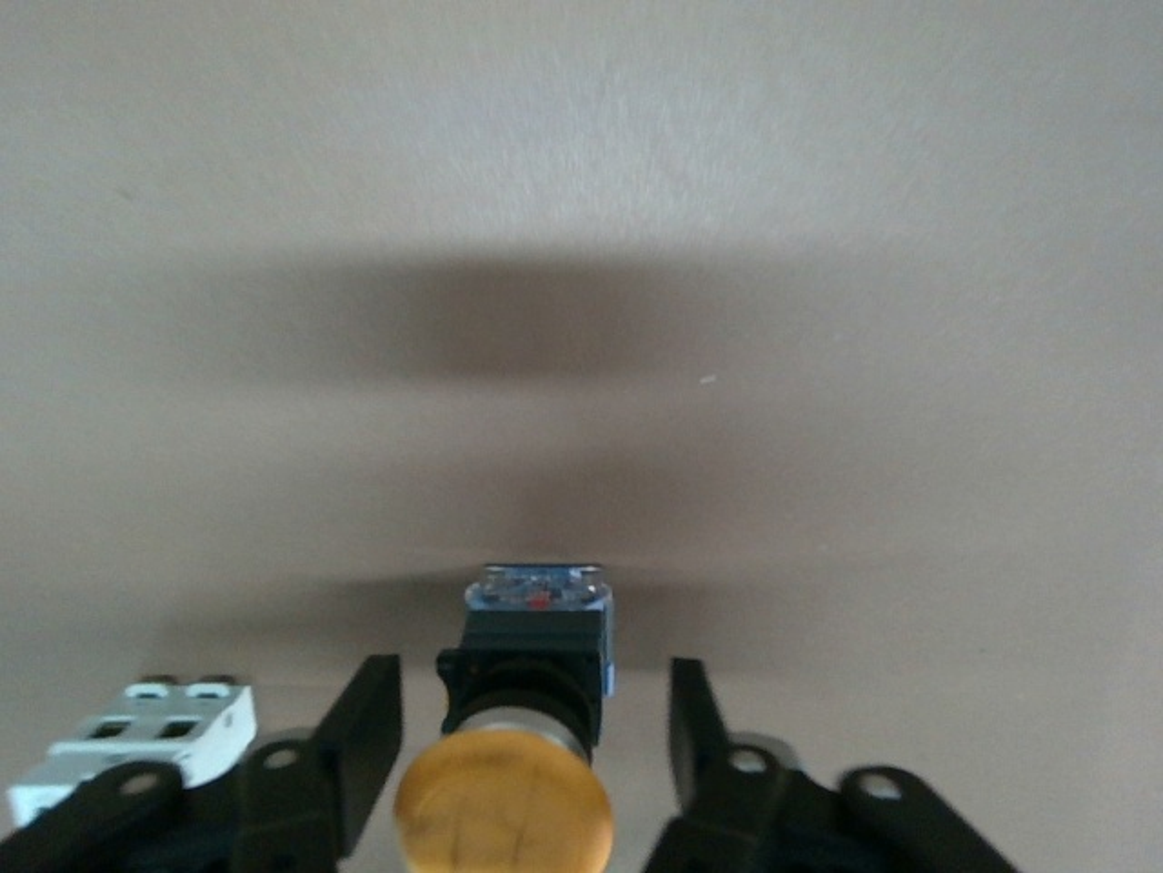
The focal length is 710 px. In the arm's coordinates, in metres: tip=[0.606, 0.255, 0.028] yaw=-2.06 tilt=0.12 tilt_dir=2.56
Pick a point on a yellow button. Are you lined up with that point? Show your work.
Yellow button: pixel (495, 801)
Going straight down, the gripper lands at: (539, 695)
Offset right in the picture ≈ -0.004 m
Offset up in the picture ≈ 0.012 m, ignoring height (the point only appears below the landing spot because of the viewpoint)
Picture right, in the arm's axes = (cos(yaw), sin(yaw)) = (cos(-2.06), sin(-2.06)) = (-0.470, -0.883)
Picture up, in the arm's axes = (-sin(yaw), cos(yaw)) = (0.883, -0.470)
Move = offset right · picture right + offset up · picture up = -0.004 · (-0.470, -0.883) + 0.012 · (0.883, -0.470) = (0.012, -0.002) m
New position = tip + move = (0.606, 0.255) + (0.012, -0.002) = (0.618, 0.253) m
Distance to move = √(0.012² + (-0.002)²) = 0.012 m
Lined up (within 0.02 m)? 0.012 < 0.02, so yes
